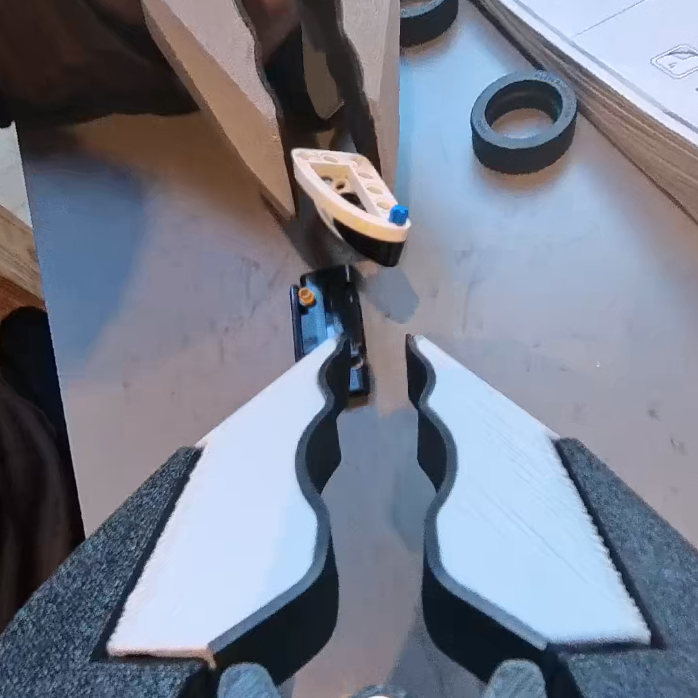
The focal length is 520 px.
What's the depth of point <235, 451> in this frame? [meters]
0.094 m
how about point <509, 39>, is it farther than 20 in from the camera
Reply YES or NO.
NO
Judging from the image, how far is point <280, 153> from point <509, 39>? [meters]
0.171 m
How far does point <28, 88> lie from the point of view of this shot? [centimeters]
29.5 cm
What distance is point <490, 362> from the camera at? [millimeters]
192 mm
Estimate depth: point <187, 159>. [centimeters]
28.3 cm
